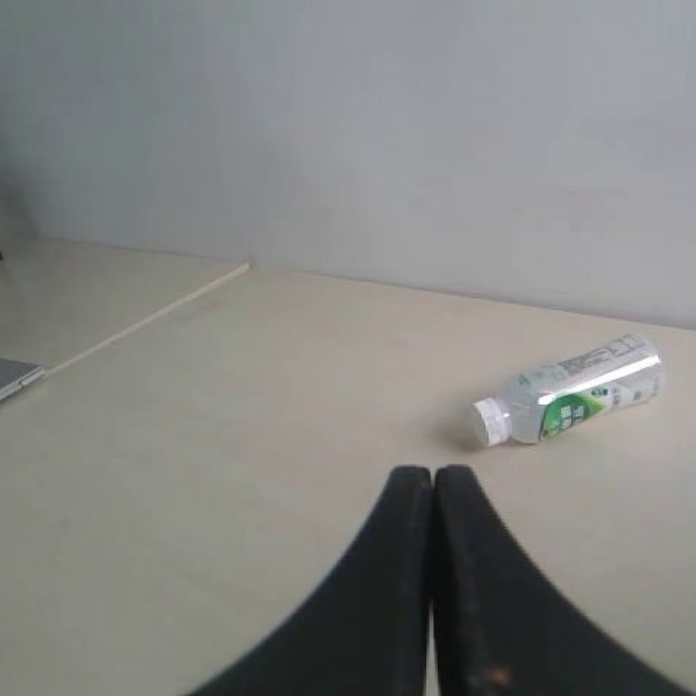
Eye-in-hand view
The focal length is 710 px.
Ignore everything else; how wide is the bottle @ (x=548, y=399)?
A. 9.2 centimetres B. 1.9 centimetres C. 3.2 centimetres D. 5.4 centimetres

D

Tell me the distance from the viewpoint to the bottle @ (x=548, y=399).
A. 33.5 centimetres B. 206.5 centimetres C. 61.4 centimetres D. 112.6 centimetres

C

